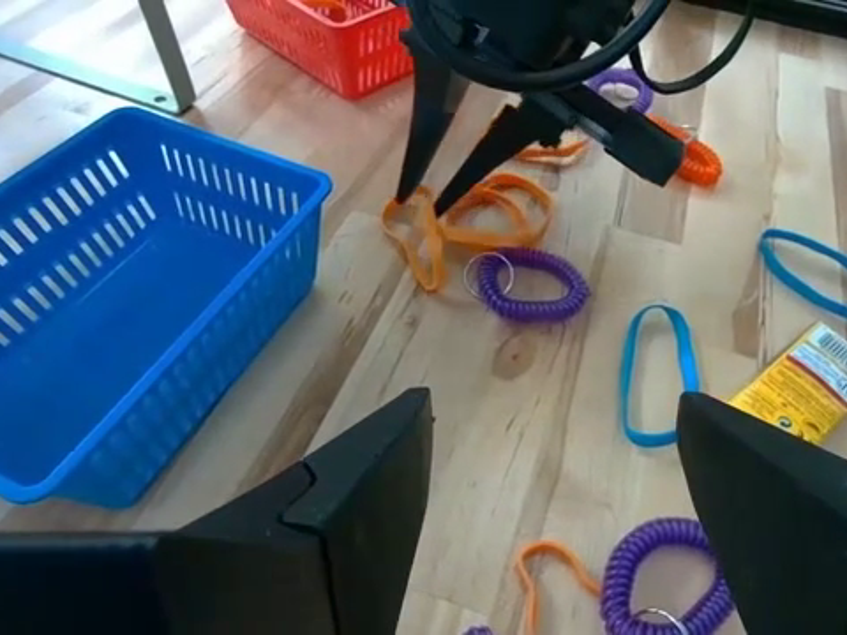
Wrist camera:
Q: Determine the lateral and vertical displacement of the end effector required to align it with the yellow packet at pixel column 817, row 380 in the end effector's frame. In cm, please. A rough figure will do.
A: Right by 13cm, down by 6cm.
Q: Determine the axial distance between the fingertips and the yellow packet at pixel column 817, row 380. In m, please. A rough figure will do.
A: ~0.13m.
